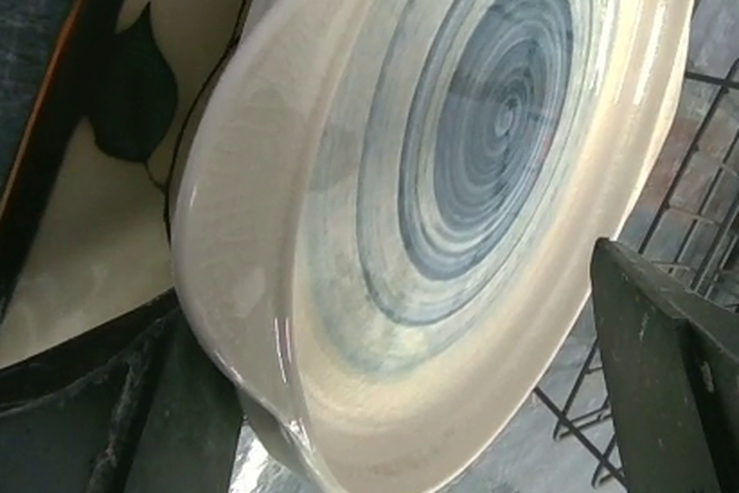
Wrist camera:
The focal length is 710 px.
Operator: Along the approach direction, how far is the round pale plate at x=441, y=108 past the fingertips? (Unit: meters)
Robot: 0.036
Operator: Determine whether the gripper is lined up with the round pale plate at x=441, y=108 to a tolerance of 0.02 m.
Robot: yes
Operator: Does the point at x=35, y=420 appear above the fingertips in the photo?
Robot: no
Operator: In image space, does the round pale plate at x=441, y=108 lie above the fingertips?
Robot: yes
